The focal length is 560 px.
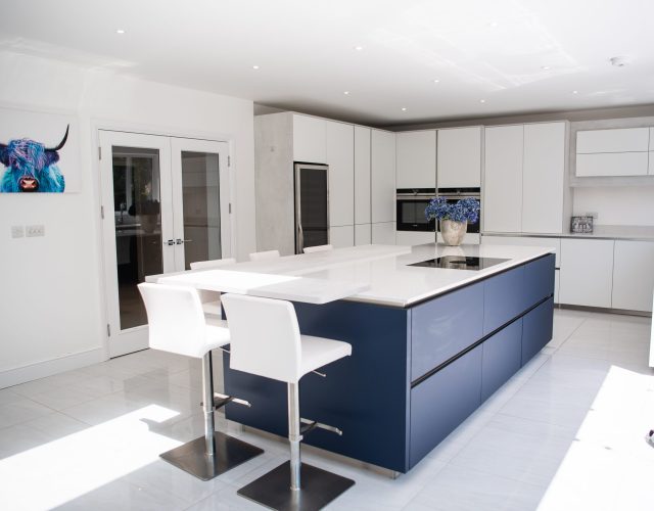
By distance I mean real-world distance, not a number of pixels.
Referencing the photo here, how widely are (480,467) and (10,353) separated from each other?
359 centimetres

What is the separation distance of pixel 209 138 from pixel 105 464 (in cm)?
367

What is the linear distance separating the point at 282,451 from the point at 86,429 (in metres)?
1.28

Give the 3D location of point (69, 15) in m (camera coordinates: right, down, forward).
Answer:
(-1.56, -1.45, 3.40)

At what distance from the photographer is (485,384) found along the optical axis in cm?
367

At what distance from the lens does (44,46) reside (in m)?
4.07

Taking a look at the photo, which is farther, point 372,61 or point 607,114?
point 607,114

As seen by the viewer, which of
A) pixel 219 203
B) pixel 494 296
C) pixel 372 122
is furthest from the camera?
pixel 372 122

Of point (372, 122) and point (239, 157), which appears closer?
point (239, 157)

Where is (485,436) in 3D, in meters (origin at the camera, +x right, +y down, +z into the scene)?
(0.93, 1.06, 3.28)

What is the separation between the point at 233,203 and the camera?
616 cm

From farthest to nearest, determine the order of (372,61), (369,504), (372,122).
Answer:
(372,122), (372,61), (369,504)

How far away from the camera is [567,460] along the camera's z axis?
2986 mm

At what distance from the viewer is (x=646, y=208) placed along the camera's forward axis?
7.02 metres

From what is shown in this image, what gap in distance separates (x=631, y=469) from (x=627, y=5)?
2612 millimetres

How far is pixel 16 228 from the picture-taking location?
14.3 ft

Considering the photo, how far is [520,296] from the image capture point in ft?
14.0

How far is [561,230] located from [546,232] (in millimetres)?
189

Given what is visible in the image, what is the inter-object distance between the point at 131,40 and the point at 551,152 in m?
5.17

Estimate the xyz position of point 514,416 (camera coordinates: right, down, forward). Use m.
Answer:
(1.19, 1.02, 3.57)

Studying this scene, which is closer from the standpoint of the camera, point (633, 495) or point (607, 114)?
point (633, 495)

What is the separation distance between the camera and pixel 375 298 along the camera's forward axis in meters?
2.73

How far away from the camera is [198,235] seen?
19.2 feet
